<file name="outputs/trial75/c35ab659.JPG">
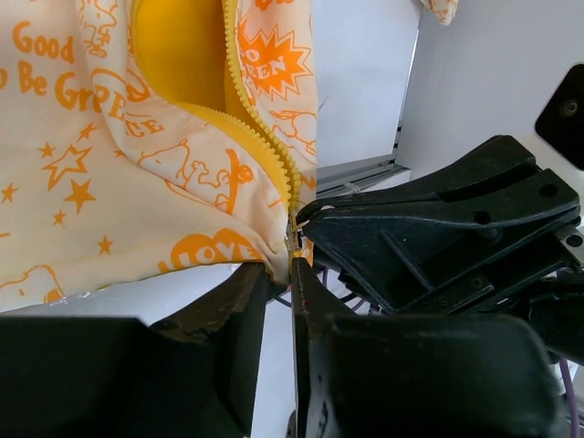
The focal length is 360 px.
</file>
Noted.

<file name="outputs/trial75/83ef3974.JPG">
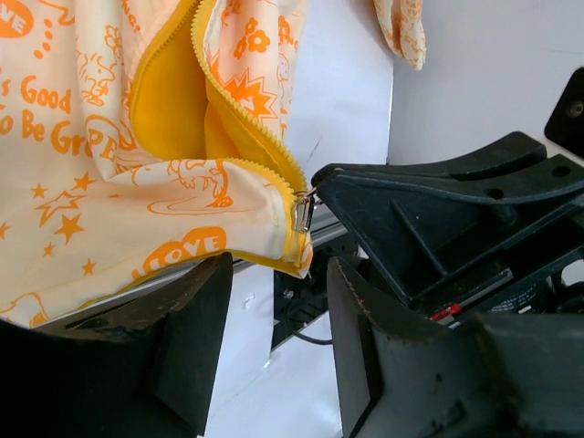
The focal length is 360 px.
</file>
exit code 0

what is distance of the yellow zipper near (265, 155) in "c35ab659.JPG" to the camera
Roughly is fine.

16 centimeters.

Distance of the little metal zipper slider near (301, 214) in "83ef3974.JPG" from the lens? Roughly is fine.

16 centimeters.

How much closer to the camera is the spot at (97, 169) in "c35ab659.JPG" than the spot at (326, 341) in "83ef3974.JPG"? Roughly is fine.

39 centimeters.

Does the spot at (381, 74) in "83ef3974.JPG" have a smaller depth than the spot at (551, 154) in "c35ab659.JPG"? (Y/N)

N.

